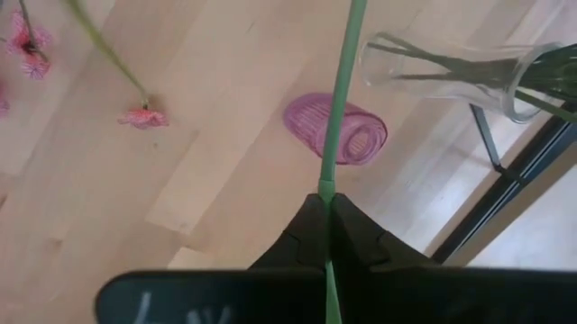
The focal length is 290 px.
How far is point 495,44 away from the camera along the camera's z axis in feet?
1.09

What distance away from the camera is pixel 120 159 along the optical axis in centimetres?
23.4

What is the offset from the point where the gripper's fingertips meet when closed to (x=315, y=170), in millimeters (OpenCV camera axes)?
(19, -8, 206)

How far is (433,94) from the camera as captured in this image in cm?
33.3

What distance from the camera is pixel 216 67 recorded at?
233 millimetres

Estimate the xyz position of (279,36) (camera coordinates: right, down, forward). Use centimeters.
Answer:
(-0.6, -10.3, 24.1)

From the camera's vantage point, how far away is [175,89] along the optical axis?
22.8cm

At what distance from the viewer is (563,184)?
0.22 m

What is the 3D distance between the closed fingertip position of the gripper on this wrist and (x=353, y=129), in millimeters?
127

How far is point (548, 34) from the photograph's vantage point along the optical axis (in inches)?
13.99

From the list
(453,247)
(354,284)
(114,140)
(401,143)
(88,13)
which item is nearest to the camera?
(354,284)

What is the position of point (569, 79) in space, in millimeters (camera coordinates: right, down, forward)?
(147, -42, 151)

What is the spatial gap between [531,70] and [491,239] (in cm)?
12.6

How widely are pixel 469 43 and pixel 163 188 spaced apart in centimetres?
35.3

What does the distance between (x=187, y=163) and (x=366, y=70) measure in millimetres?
191

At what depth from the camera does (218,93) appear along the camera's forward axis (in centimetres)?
24.2

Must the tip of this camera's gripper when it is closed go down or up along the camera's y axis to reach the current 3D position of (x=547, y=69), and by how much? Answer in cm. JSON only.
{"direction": "up", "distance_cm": 6.9}

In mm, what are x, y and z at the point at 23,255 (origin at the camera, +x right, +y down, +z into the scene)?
(-217, 78, 236)

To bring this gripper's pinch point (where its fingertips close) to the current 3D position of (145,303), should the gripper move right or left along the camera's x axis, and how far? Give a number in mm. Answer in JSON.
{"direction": "left", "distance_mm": 28}

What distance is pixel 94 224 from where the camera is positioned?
24.8 centimetres

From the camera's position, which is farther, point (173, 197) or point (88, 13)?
point (173, 197)

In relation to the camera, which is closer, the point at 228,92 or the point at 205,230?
the point at 228,92

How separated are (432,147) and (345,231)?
0.34m

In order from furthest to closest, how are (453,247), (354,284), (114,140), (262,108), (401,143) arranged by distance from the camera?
(453,247) > (401,143) > (262,108) > (114,140) > (354,284)

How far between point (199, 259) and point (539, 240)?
0.32m

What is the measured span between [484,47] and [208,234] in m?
0.37

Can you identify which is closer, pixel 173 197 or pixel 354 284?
pixel 354 284
